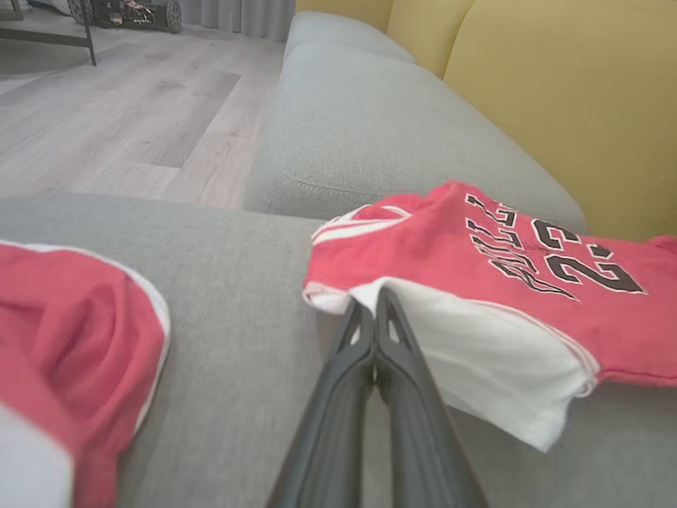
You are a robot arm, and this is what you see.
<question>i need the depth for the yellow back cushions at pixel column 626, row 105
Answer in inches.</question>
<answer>It's 21.6 inches away.</answer>
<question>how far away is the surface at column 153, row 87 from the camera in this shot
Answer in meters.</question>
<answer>Depth: 1.647 meters.</answer>
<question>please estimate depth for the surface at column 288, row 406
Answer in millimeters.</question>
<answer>170 millimeters, roughly.</answer>
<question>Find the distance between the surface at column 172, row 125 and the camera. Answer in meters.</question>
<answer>Maybe 1.349 meters.</answer>
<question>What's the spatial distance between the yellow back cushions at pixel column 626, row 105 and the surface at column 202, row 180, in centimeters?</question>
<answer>I get 104.8 centimeters.</answer>
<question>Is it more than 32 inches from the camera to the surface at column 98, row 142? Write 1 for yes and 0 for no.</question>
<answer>1</answer>
